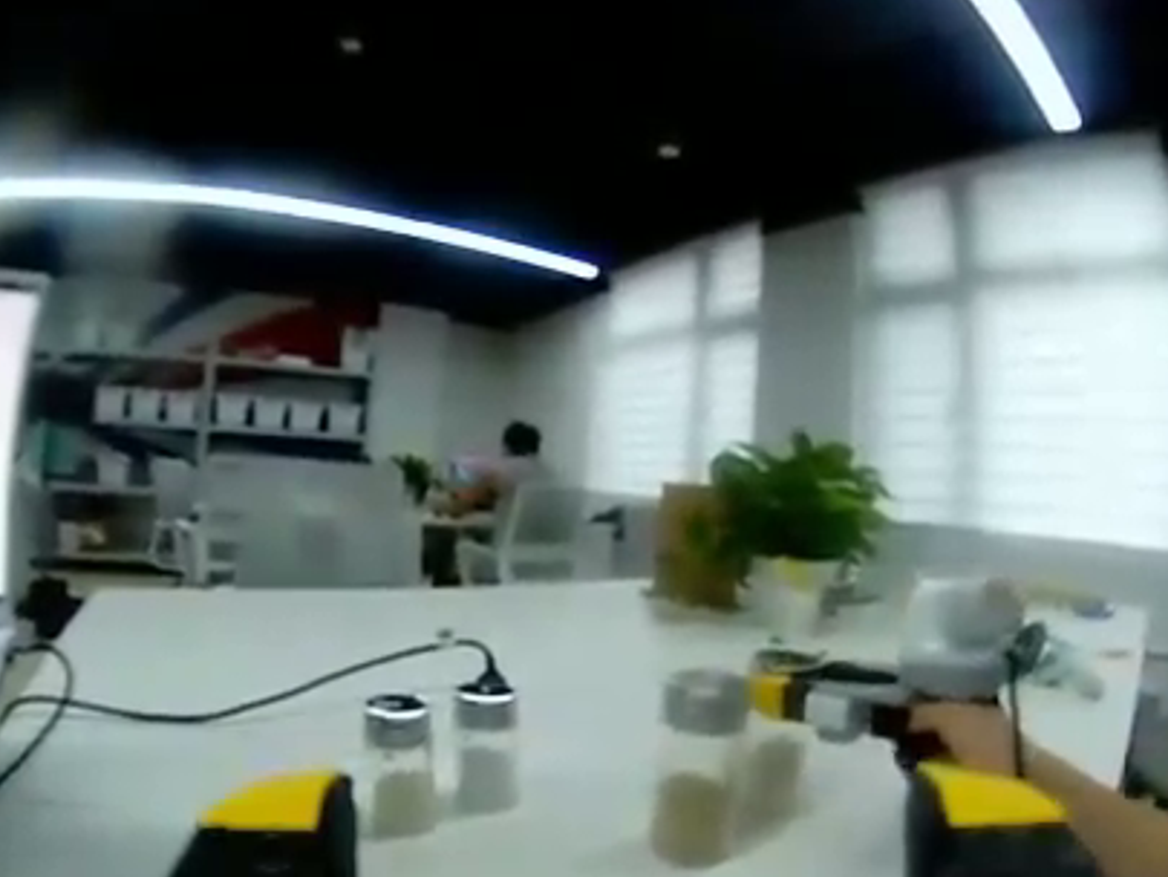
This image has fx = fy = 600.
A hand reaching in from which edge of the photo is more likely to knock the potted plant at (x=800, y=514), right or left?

Right.

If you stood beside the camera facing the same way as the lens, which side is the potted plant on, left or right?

Right.

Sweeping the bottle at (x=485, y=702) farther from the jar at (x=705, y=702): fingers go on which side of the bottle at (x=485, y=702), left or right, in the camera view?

Right.

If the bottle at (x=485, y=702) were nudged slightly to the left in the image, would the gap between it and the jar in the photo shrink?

No.

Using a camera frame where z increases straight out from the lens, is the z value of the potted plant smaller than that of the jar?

No.

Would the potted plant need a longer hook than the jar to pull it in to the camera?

Yes.

